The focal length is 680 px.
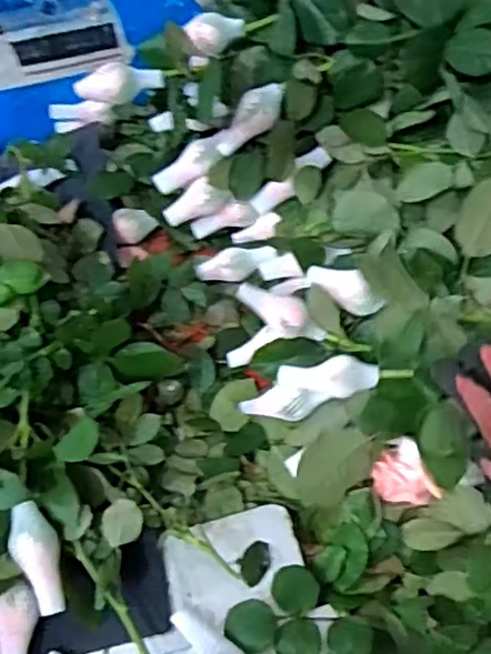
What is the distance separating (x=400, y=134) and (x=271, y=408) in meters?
0.278

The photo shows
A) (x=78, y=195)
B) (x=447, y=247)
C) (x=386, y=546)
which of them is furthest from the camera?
(x=78, y=195)

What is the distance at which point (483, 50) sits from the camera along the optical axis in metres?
0.581

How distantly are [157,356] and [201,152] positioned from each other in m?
0.210

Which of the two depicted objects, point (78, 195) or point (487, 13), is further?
point (78, 195)

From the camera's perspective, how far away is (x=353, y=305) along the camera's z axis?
0.572m

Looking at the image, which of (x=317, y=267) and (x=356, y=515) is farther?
(x=317, y=267)

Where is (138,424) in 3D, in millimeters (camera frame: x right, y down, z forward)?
(-84, 79, 549)

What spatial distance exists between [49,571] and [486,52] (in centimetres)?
54.2

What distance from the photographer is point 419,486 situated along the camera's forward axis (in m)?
0.511

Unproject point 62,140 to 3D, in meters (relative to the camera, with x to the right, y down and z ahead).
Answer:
(-0.189, -0.193, 0.760)

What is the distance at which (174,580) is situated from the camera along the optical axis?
20.49 inches

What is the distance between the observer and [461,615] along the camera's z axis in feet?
1.360

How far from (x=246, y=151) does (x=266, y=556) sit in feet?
1.264

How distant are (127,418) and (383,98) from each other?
371 mm

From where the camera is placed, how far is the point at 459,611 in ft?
1.369

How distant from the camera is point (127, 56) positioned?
2.558 ft

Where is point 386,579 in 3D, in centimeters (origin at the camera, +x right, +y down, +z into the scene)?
(10.9, 19.7, 50.7)

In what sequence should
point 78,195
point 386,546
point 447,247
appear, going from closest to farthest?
point 386,546 < point 447,247 < point 78,195

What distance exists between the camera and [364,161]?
61.8cm

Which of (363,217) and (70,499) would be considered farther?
(363,217)

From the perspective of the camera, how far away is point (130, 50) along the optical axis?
0.776m

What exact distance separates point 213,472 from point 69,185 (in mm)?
363
